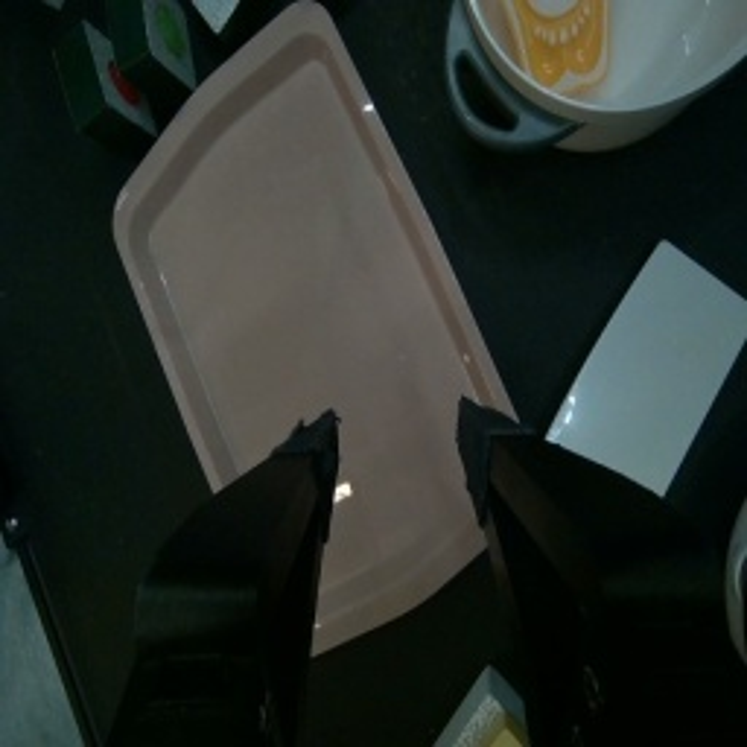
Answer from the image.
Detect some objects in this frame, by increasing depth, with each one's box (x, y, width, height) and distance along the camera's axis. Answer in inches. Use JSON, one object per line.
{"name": "white pot", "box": [446, 0, 301, 152], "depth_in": 7.7}
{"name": "white rectangular plate", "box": [546, 242, 201, 254], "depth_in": 7.9}
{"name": "green box", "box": [108, 0, 88, 123], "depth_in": 8.7}
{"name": "green box", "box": [53, 20, 105, 129], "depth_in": 8.9}
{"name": "white rectangular plate", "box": [114, 3, 397, 648], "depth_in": 9.5}

